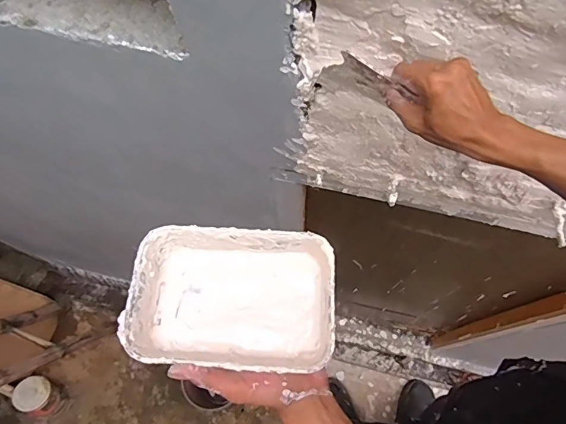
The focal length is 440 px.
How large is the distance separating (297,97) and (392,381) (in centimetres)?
112.2

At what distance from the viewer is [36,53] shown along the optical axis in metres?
0.645

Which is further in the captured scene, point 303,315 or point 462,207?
point 462,207

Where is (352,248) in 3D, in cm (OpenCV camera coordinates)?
(22.8, 11.9, 143.2)

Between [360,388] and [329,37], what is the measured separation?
1180mm

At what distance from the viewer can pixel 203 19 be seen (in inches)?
19.34

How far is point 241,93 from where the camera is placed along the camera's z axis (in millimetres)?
609

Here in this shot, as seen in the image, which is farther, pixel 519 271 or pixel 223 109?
pixel 519 271

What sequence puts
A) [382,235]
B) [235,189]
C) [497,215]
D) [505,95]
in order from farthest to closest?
[382,235]
[235,189]
[497,215]
[505,95]

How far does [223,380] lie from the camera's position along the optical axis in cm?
36.1

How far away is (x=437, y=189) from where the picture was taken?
715mm

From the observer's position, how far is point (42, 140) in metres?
0.986

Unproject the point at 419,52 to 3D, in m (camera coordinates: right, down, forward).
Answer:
(0.147, -0.172, 0.468)

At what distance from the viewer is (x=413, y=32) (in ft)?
1.467

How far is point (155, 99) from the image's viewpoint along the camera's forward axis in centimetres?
69.3

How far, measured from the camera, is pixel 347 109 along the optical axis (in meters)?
0.590

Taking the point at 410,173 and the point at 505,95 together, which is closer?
the point at 505,95

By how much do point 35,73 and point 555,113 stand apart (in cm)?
73.7

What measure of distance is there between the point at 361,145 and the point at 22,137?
774 millimetres

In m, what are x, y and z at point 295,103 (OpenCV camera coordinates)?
(0.018, -0.147, 0.601)

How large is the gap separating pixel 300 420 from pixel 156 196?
0.853 metres

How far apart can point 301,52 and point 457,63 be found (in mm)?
193

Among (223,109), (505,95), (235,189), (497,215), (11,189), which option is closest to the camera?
(505,95)
